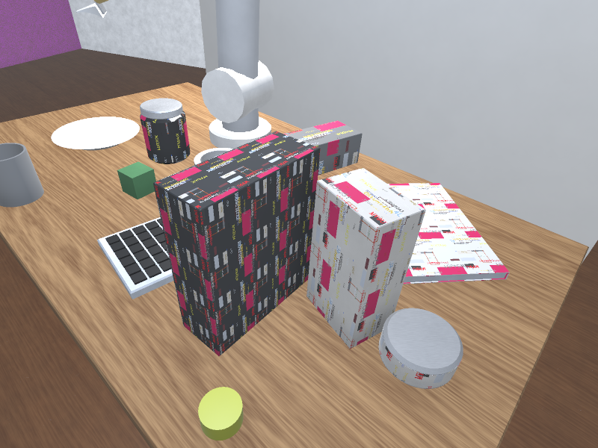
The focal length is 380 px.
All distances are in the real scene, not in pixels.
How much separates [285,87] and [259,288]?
2.440ft

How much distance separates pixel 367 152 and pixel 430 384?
63.6cm

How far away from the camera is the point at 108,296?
1.548 feet

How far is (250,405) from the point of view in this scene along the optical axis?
37.0 centimetres

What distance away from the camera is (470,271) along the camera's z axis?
1.710 ft

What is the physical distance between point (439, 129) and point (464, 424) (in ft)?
1.896

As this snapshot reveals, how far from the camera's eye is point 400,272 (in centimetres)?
39.2

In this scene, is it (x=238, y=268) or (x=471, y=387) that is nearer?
(x=238, y=268)

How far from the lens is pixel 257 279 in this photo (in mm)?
407

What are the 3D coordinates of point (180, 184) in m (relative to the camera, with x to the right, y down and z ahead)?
(-0.102, -0.035, 0.324)

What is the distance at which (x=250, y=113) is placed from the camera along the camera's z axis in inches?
31.15

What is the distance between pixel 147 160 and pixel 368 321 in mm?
566

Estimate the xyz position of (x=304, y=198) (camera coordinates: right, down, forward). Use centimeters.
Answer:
(0.6, -2.8, 41.3)

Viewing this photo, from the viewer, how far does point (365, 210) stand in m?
0.343

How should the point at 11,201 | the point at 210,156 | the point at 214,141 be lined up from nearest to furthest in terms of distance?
the point at 11,201 < the point at 210,156 < the point at 214,141

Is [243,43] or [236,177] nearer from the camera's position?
[236,177]

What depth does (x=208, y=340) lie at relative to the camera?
410mm
